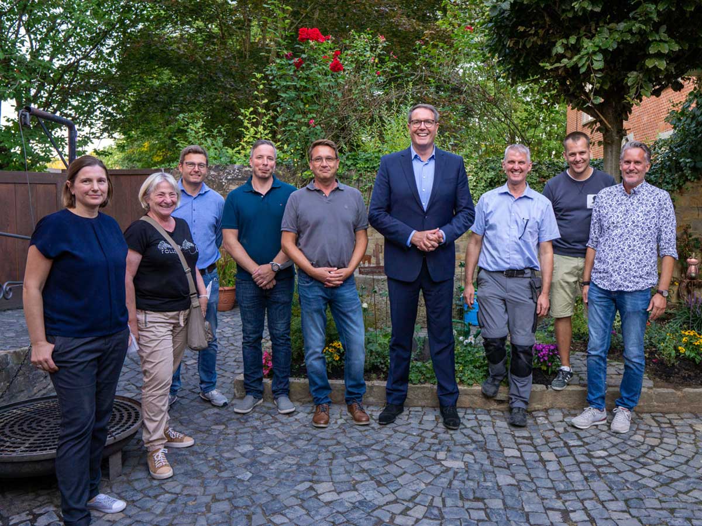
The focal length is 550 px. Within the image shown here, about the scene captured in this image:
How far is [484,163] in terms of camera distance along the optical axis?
876 cm

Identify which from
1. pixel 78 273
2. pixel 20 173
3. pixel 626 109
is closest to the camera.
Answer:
pixel 78 273

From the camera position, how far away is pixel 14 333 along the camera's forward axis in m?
6.36

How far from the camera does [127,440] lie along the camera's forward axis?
3.45 metres

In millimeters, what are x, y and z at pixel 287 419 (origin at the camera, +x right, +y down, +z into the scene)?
(-498, 1227, 4328)

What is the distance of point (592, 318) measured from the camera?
4.21 meters

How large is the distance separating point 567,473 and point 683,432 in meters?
1.21

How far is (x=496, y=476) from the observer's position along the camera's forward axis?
3412mm

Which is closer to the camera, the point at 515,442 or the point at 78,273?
the point at 78,273

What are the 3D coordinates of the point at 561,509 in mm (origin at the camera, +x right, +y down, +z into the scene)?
(1164, 1361, 3047)

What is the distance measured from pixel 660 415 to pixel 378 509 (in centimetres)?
262

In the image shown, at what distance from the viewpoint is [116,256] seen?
2.97 metres

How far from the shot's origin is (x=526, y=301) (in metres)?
4.20

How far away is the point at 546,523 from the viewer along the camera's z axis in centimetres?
291

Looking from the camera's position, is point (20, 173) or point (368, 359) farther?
point (20, 173)

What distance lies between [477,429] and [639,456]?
1.07 metres

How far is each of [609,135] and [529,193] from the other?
2.23m

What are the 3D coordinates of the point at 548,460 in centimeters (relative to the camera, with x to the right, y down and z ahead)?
(130, 130, 363)

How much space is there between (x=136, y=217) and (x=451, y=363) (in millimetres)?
6547

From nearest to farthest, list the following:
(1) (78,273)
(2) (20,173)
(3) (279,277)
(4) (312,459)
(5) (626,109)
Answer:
(1) (78,273), (4) (312,459), (3) (279,277), (5) (626,109), (2) (20,173)

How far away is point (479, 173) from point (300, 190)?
5.02m

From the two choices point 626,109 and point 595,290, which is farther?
point 626,109

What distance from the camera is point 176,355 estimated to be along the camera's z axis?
3.87 metres
